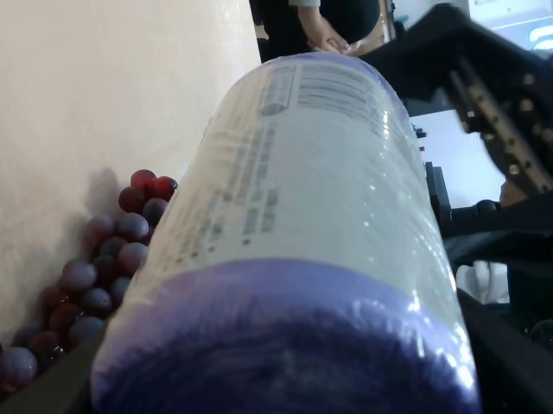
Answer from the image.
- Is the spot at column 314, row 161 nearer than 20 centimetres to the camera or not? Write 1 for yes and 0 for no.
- 1
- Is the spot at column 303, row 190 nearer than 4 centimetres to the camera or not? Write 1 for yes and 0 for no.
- 0
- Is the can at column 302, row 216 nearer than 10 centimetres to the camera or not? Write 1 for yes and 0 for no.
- 1
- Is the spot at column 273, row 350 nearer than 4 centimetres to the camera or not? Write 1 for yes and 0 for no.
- 0
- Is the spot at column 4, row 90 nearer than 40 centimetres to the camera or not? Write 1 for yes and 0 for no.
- 1
